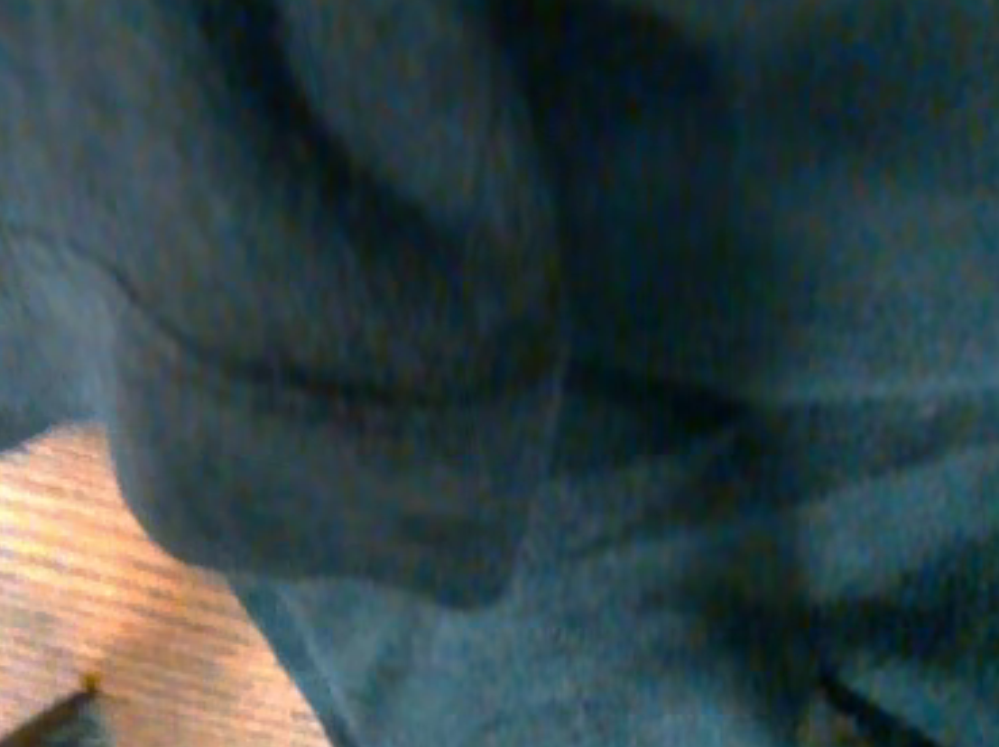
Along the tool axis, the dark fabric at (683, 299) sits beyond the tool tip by 0.8 cm.
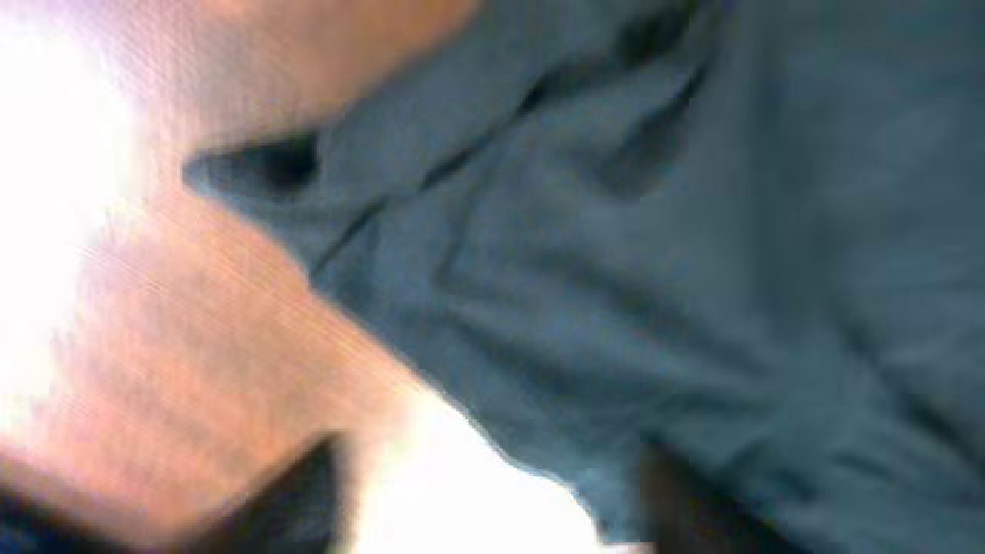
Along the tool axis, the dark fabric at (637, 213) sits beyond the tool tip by 10.1 cm.
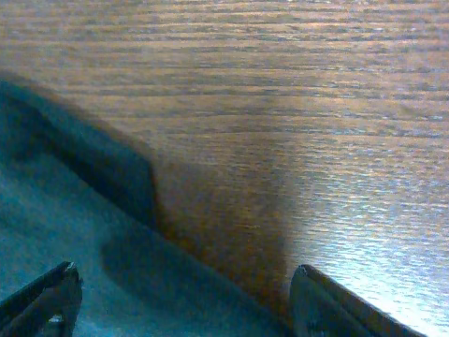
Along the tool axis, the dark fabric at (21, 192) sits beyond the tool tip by 3.2 cm.
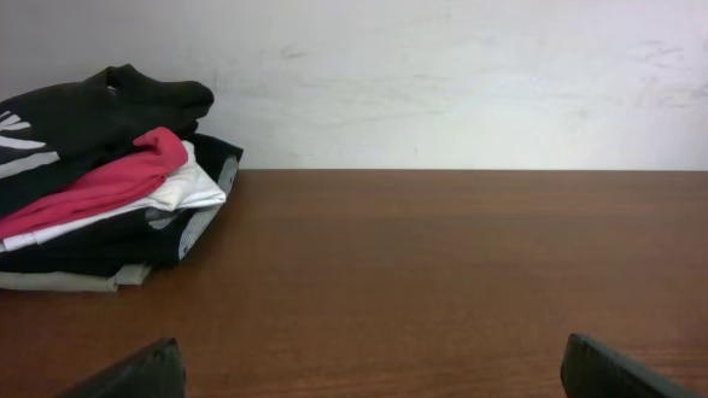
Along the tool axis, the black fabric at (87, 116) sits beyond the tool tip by 31.0 cm.
